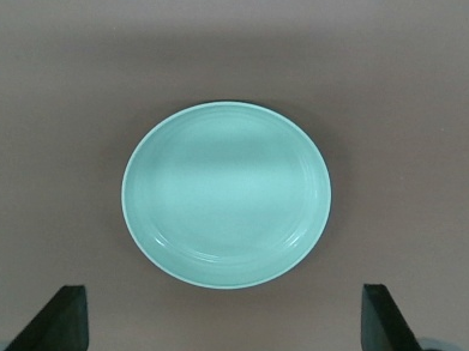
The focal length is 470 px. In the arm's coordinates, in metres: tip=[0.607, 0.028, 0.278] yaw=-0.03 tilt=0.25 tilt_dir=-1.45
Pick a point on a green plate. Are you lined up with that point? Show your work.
Green plate: pixel (226, 192)
Spot straight below the gripper: (232, 84)
Error right in the image ≈ -0.010 m
Error up in the image ≈ -0.107 m
Image right, in the arm's axes = (cos(yaw), sin(yaw)) = (cos(-0.03), sin(-0.03)) = (1.000, -0.030)
Image up, in the arm's axes = (-sin(yaw), cos(yaw)) = (0.030, 1.000)
Move = error right × image right + error up × image up = -0.010 × (1.000, -0.030) + (-0.107) × (0.030, 1.000) = (-0.013, -0.107) m
Target = tip + move = (0.607, 0.028) + (-0.013, -0.107) = (0.594, -0.079) m
Distance to move = √((-0.013)² + (-0.107)²) = 0.108 m
Lined up (within 0.02 m)? 0.108 ≥ 0.02, so no
